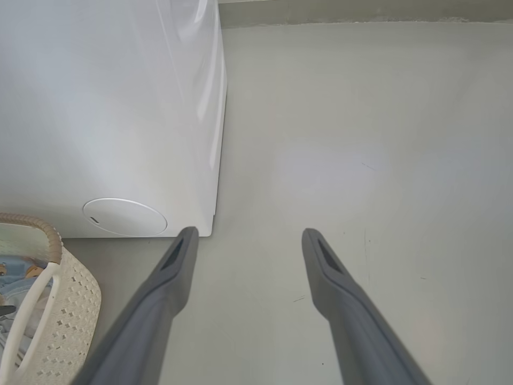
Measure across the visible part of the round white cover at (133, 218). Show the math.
Actual span ~ 10.6 cm
Endpoints: (82, 210), (167, 224)
Span in pixels = sqrt((167 - 82)**2 + (224 - 210)**2) = 86 px
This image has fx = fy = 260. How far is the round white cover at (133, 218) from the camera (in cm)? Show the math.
Distance = focal length * actual span / span in pixels = 260 * 10.6 / 86 = 32.0 cm
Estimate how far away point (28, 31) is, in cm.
15.2
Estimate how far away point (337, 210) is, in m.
0.412
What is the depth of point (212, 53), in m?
0.390
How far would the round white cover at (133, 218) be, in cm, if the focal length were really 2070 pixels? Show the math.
Distance = focal length * actual span / span in pixels = 2070 * 10.6 / 86 = 255.1 cm
